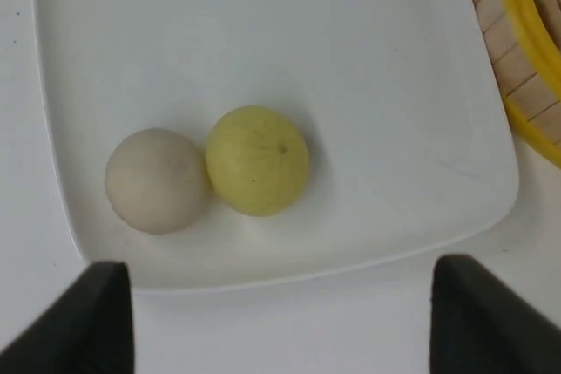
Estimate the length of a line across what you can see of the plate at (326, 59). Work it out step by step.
True size: about 24.0 cm
Opposite edges: (46, 98), (481, 39)
Apparent size = sqrt((481 - 46)^2 + (98 - 39)^2) = 439 px
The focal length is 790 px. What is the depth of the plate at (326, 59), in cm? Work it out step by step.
Distance = focal length * true size / apparent size = 790 * 24.0 / 439 = 43.2 cm
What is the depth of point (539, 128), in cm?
43.0
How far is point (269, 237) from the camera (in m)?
0.407
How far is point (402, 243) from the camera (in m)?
0.414
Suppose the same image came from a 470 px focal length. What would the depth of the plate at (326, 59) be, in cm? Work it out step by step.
Distance = focal length * true size / apparent size = 470 * 24.0 / 439 = 25.7 cm
